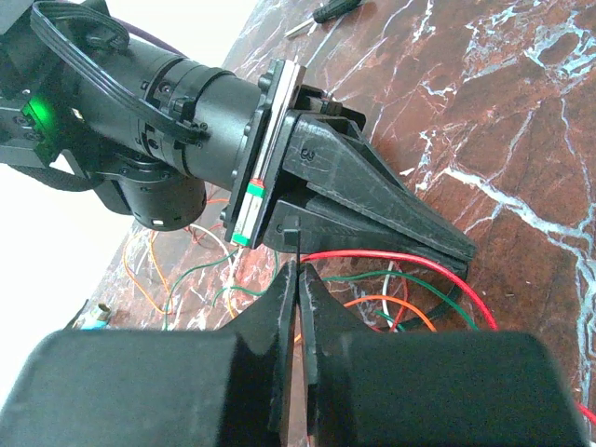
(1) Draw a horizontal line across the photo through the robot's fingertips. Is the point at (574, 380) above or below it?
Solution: Below.
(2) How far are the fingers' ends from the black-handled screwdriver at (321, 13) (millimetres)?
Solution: 362 mm.
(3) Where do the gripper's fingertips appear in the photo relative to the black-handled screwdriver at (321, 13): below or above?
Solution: Below.
